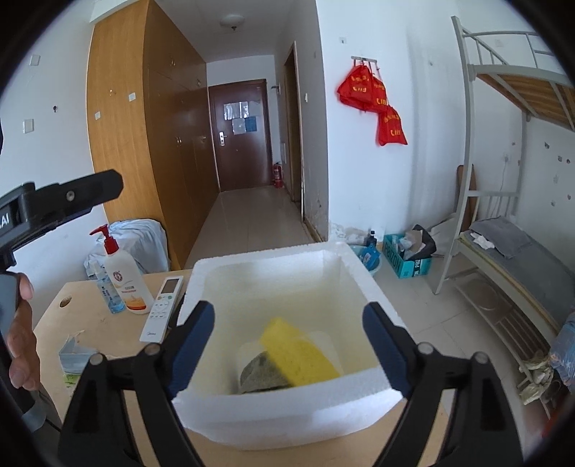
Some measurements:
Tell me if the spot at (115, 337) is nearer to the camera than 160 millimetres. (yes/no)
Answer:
No.
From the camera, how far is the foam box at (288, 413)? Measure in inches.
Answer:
It's 3.8 inches away.
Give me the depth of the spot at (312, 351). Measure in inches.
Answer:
It's 8.0 inches away.
